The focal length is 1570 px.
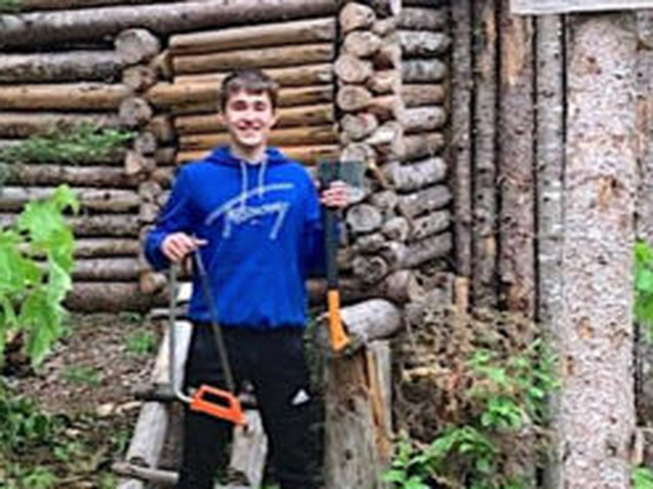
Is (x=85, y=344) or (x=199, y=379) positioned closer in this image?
(x=199, y=379)

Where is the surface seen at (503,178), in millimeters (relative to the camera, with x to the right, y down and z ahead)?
(974, -368, 8732)

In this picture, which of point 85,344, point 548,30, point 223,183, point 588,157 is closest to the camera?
point 588,157

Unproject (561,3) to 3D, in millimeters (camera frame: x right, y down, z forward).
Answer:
(510, -522, 3413)

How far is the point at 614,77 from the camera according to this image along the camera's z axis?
3.55 meters

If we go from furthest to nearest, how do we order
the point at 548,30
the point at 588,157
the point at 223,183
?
1. the point at 548,30
2. the point at 223,183
3. the point at 588,157

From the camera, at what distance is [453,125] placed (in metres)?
8.98

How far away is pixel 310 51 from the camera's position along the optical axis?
817 centimetres

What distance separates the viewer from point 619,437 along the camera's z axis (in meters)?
3.61

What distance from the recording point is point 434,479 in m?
7.75

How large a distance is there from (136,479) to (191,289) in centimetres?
90

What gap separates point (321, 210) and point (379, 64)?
1.63 m

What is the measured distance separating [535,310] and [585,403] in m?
4.96

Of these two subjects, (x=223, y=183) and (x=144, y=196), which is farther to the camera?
(x=144, y=196)

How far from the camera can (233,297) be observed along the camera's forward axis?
21.3 feet

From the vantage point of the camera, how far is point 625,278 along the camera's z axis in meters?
3.57

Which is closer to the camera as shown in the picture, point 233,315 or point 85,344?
point 233,315

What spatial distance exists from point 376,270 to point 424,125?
1.16 m

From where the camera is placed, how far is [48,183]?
9.08 m

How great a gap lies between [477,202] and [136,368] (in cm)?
256

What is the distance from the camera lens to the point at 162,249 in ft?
20.5

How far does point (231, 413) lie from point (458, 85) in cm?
317

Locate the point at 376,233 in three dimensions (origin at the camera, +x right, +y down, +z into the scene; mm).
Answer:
(251, -56, 7955)
